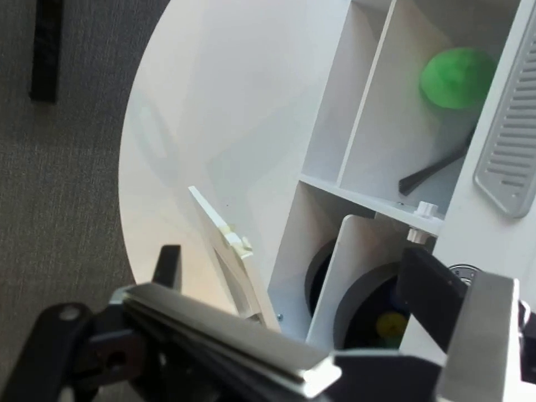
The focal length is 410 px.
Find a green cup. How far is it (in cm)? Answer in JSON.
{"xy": [457, 78], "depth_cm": 43.0}
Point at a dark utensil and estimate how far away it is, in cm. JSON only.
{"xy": [431, 170], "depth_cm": 49.4}
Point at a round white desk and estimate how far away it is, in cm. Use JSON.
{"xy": [179, 100], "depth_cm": 57.6}
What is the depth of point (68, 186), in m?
1.294
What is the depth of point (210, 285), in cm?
65.7
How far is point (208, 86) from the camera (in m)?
0.579
